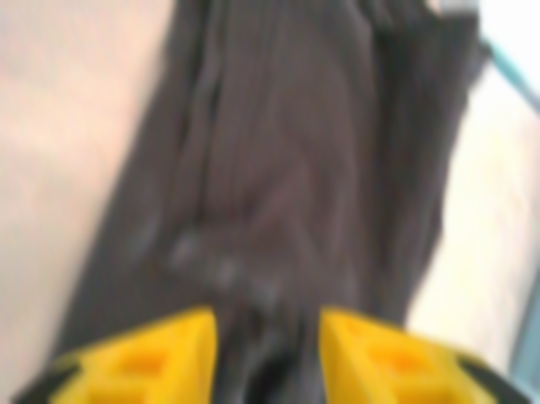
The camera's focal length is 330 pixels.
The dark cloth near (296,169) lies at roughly 20.4 cm from the camera.
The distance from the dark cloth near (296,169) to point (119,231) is 10.6 cm.
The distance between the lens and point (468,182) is 30.0 cm.
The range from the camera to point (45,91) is 13.7 cm.
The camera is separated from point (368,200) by 23.7 cm.
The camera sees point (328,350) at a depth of 8.2 cm.
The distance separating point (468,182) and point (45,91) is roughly 32.4 cm.
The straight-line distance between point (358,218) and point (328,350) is 16.3 cm.
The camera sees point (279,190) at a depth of 20.0 cm.
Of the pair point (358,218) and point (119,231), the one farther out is point (358,218).
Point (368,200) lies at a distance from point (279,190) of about 7.6 cm.
